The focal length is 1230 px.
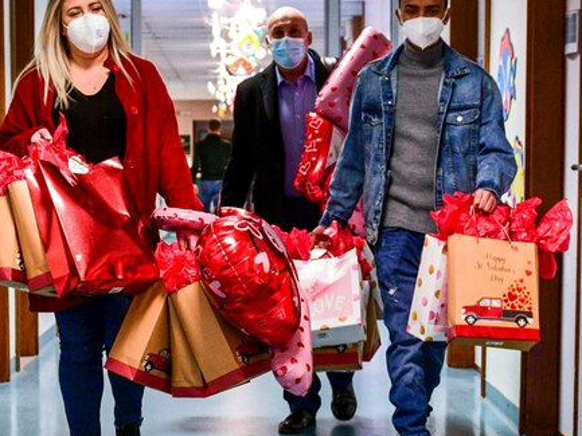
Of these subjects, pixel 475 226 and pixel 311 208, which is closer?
pixel 475 226

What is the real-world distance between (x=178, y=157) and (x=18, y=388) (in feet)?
8.68

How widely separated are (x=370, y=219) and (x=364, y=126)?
0.31 metres

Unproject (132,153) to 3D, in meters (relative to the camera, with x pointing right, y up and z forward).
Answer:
(-0.47, 0.19, 3.70)

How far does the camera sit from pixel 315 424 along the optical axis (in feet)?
16.4

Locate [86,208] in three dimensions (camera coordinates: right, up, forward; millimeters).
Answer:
(-572, 25, 3494)

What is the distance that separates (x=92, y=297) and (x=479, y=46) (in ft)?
11.2

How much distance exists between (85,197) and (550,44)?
1966 mm

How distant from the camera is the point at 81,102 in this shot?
368cm

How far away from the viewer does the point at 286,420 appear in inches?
191

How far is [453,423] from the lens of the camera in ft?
16.5

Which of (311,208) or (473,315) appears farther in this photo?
(311,208)

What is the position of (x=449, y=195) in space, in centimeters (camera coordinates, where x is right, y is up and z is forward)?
(49, 7, 378)

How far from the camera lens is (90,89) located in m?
3.69

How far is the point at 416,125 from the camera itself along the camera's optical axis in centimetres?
398

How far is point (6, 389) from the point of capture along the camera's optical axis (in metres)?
5.96

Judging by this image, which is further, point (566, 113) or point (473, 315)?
point (566, 113)

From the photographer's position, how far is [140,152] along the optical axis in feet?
12.1

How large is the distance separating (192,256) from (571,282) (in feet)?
5.29

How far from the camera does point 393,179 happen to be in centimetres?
398

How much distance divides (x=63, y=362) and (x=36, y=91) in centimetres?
82
